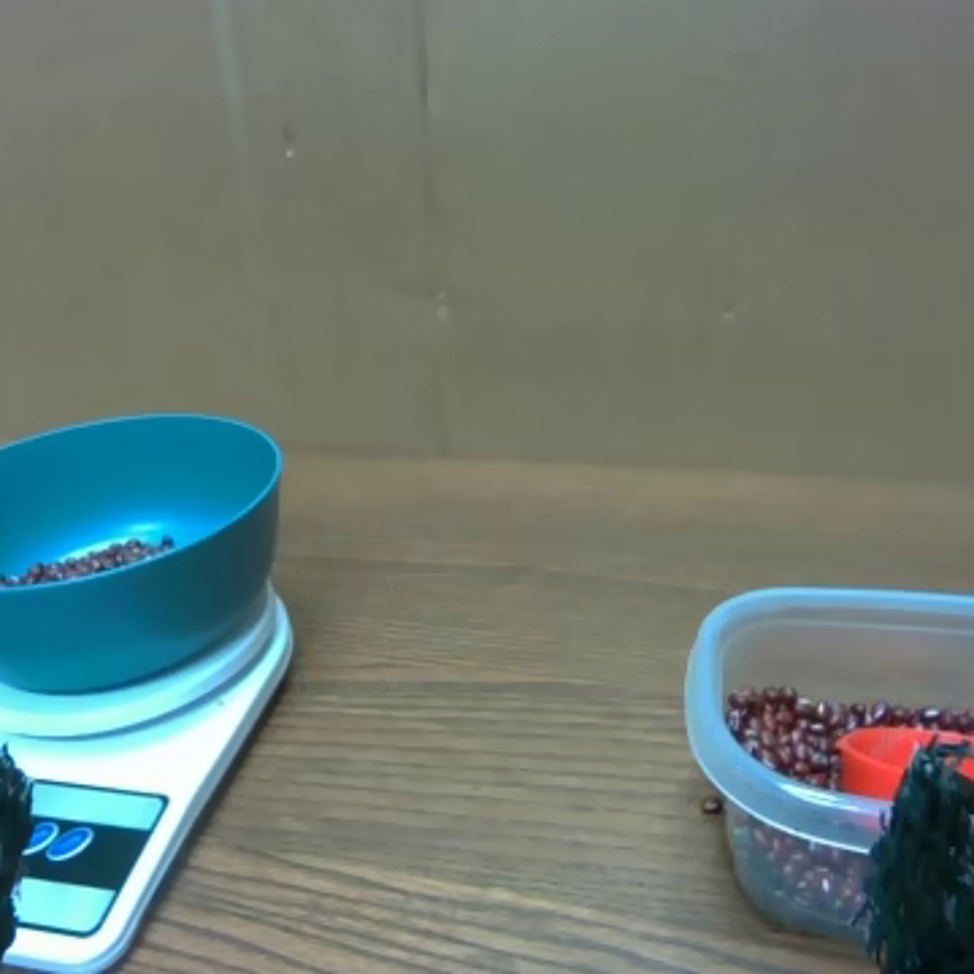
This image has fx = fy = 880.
forward reach from the gripper tips to the bowl at (150, 477): 34.9 cm.
lateral move to align with the bowl at (150, 477): 16.8 cm left.
